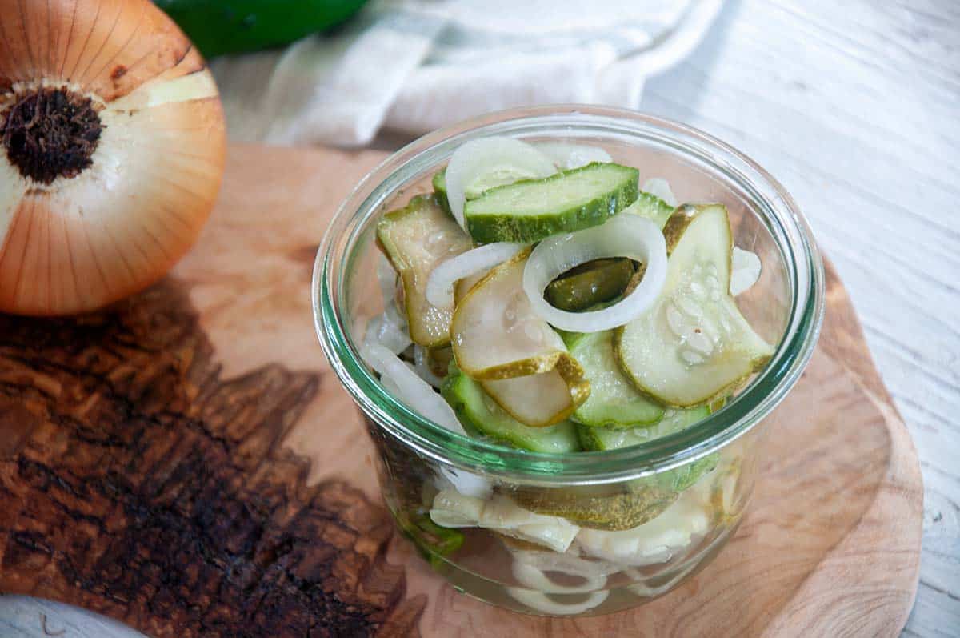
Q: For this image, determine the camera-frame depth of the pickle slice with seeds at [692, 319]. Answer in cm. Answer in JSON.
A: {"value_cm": 32.4}
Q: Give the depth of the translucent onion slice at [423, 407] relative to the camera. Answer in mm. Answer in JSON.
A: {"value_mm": 330}
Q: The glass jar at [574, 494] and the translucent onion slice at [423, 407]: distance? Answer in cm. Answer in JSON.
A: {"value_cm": 3.9}
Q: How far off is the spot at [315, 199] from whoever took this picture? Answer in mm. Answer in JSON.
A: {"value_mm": 463}
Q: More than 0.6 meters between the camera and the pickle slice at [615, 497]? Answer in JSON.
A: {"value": false}
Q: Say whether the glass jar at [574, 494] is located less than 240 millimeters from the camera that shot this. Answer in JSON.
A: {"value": false}
